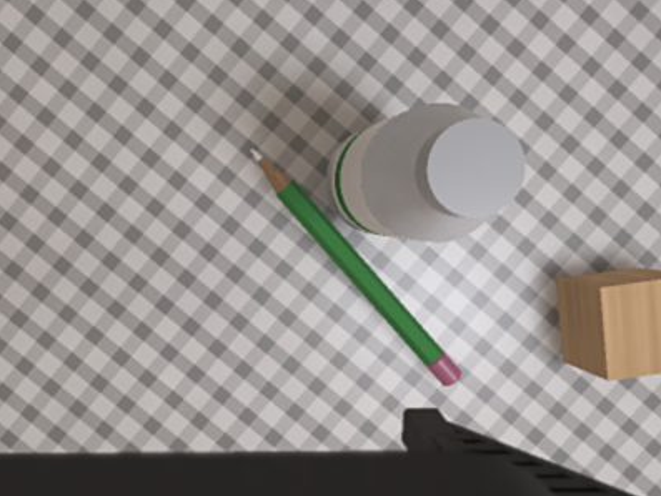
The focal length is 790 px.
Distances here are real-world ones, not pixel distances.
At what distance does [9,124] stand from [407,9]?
0.186 metres

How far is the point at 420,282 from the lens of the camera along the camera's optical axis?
37.7cm

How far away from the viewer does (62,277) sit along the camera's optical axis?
1.139ft

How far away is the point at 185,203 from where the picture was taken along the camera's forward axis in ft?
1.167

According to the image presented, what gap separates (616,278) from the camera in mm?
369

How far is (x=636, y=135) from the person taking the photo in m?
0.392

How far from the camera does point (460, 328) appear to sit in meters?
0.382

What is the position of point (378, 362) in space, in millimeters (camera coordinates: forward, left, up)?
(376, -22, -54)

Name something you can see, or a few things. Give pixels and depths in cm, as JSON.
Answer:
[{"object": "cube", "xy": [630, 323], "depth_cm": 35.3}, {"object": "pencil", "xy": [360, 273], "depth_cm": 36.2}, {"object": "bottle", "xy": [425, 173], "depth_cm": 25.1}]

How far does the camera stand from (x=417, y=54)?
371 mm

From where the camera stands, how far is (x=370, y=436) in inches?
14.85

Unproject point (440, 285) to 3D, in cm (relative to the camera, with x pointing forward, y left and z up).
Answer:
(37.9, -5.0, -1.8)
